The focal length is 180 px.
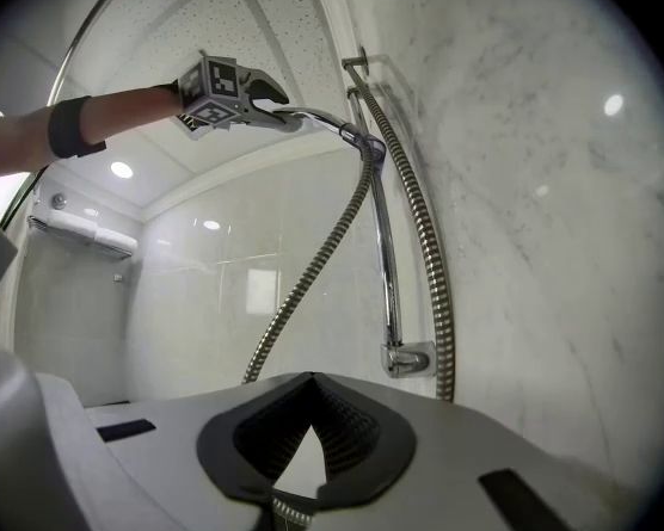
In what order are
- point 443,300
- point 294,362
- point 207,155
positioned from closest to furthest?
point 443,300, point 294,362, point 207,155

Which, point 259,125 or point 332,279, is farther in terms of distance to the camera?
point 332,279

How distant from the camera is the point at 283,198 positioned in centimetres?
61.1

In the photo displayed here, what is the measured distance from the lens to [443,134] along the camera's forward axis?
121mm

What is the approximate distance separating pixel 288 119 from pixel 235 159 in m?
0.513

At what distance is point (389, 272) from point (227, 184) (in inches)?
32.40

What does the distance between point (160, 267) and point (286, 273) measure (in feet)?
2.434

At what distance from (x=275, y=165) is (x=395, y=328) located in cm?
74.3

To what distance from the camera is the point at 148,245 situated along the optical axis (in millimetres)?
774

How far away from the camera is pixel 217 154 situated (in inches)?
24.59

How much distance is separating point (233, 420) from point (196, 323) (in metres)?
0.699

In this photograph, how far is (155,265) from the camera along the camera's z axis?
0.702 m

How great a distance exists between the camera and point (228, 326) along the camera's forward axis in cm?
51.6

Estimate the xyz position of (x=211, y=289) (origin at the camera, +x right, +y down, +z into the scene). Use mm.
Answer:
(-437, 82, 571)

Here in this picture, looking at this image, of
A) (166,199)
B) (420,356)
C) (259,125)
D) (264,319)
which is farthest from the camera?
(166,199)

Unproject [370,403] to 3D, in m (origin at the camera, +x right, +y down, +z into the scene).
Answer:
(0.020, 0.065, 0.072)

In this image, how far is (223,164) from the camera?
681 mm

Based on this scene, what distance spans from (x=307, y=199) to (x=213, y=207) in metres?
0.459

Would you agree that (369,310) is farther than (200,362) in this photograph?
No

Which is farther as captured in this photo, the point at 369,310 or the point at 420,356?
the point at 369,310

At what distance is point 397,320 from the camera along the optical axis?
8.26 inches

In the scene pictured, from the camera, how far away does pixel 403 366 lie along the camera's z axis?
0.598ft

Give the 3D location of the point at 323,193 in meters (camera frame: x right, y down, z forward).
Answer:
(-0.027, -0.238, 0.581)
